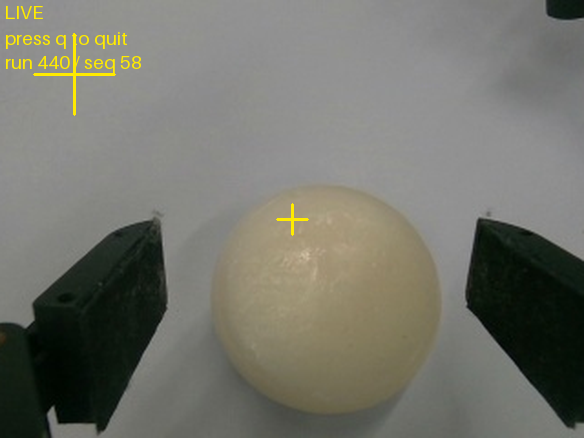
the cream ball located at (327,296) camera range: 10.8 centimetres
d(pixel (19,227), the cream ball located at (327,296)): 12.5 centimetres
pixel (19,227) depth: 15.0 centimetres
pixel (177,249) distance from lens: 14.9 centimetres
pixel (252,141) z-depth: 17.2 centimetres
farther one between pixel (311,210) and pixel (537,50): pixel (537,50)
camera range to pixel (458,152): 17.3 centimetres
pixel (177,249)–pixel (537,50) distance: 19.9 centimetres
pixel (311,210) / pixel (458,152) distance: 8.9 centimetres
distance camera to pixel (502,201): 16.3 centimetres
